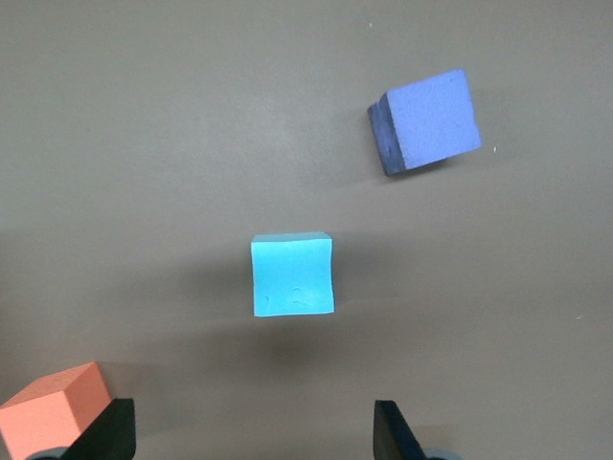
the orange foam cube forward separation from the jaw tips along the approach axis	15.2 cm
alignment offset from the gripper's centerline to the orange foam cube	left 17.2 cm and down 7.5 cm
